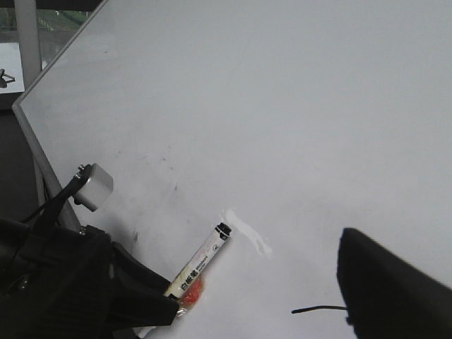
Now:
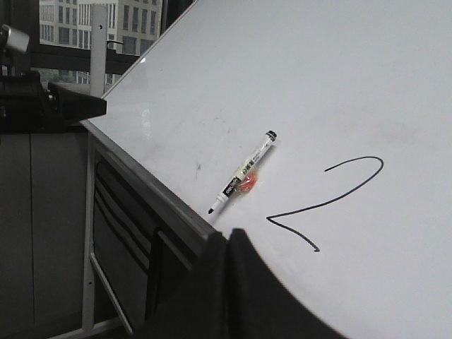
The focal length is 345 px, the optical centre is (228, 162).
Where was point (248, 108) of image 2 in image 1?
[202, 156]
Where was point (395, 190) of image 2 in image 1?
out of view
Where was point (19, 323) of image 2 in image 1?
out of view
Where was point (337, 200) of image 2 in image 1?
out of view
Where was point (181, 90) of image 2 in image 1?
[124, 95]
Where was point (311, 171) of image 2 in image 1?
[274, 304]
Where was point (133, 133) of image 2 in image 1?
[65, 149]
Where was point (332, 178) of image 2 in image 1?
[302, 328]
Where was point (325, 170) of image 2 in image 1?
[293, 311]
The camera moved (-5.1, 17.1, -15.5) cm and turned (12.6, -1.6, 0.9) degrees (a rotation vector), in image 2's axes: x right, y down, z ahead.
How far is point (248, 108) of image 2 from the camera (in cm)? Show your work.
In image 1: (202, 156)
Lens distortion: small
With the camera's turn undone = (202, 156) rotated by (-12.6, 1.6, -0.9) degrees = (212, 233)
Shift in y = 233 - 108 = 125 px
Pixels from centre = 233 - 162 = 71 px
Depth = (focal length × move down - pixels from centre × move ahead) / shift = (345 × 17.1 - 71 × (-15.5)) / 125 = (5899.5 - (-1100.5)) / 125 = 7000 / 125 = 56.0 cm
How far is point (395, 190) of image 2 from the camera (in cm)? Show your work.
In image 1: out of view, so can't triangulate
Depth ≈ 34.7 cm
